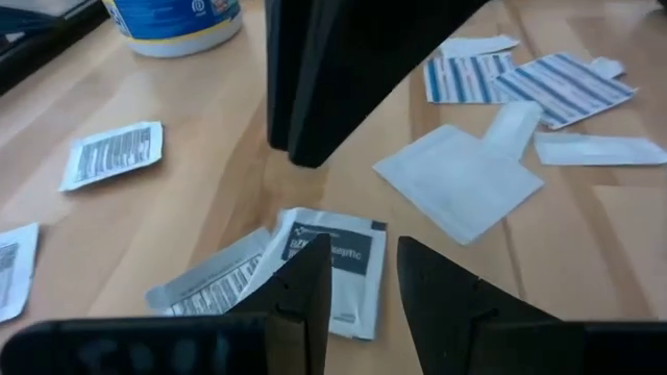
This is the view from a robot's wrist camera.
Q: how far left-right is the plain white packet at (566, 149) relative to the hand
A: I'd say 11.3 centimetres to the right.
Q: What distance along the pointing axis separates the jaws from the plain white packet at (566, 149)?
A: Approx. 8.0 centimetres.
